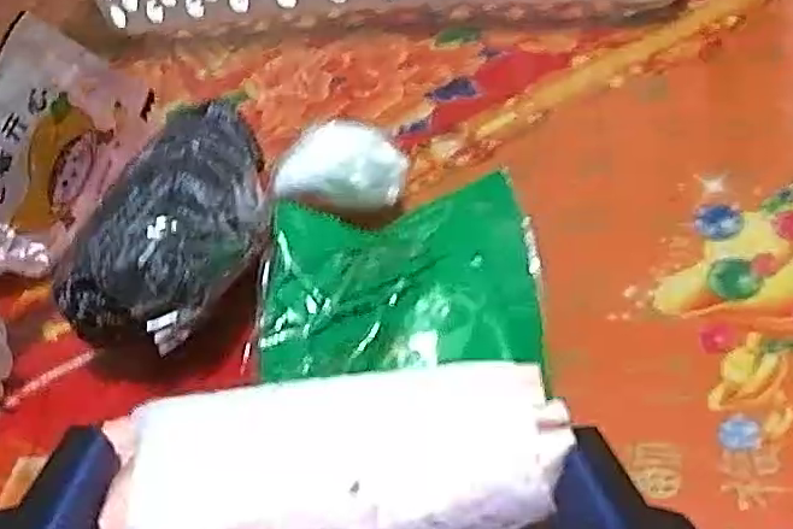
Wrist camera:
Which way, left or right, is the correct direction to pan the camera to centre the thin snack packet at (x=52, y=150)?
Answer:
left
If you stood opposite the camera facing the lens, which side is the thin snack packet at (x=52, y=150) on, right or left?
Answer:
right
